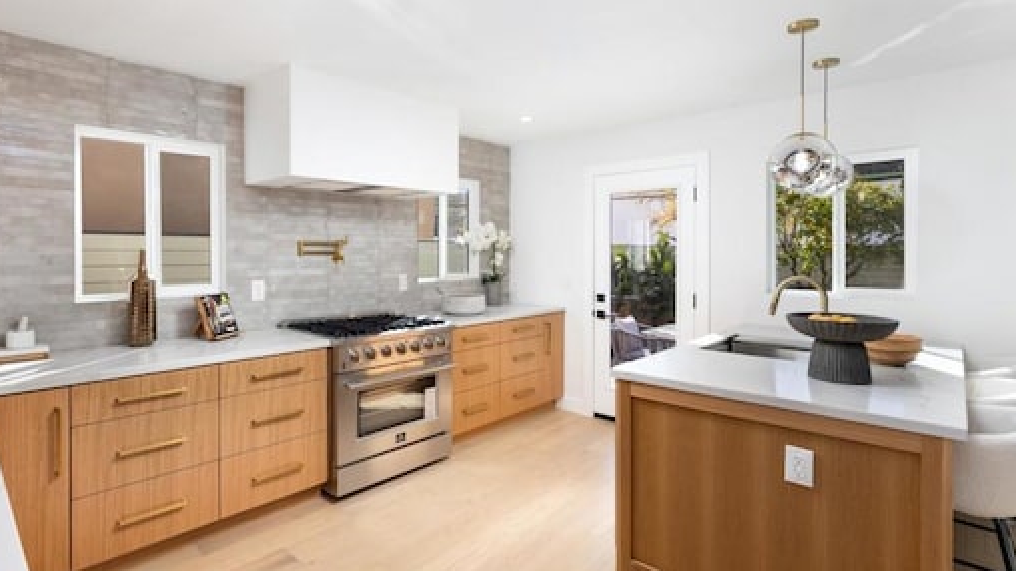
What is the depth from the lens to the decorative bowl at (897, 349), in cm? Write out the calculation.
Edges: (870, 360), (922, 340)
Actual size across the view ≈ 23.2 cm
Size in pixels = √((922 - 870)² + (360 - 340)²) = 56 px
Focal length ≈ 550 px
Depth = focal length · actual size / size in pixels = 550 · 23.2 / 56 = 227.9 cm
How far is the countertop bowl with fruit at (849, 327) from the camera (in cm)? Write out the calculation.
Edges: (786, 321), (898, 326)
Actual size across the view ≈ 39.4 cm
Size in pixels = √((898 - 786)² + (326 - 321)²) = 112 px
Depth = focal length · actual size / size in pixels = 550 · 39.4 / 112 = 193.5 cm
